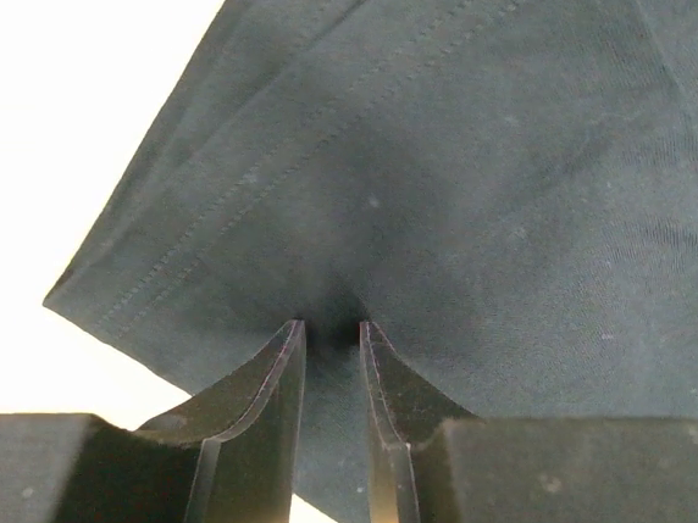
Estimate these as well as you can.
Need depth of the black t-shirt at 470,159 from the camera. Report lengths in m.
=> 0.131 m.
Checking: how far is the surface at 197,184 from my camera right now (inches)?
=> 5.3 in.
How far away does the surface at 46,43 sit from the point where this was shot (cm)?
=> 12.7 cm.
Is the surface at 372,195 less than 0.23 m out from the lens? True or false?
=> True.
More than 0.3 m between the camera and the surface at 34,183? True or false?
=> False.
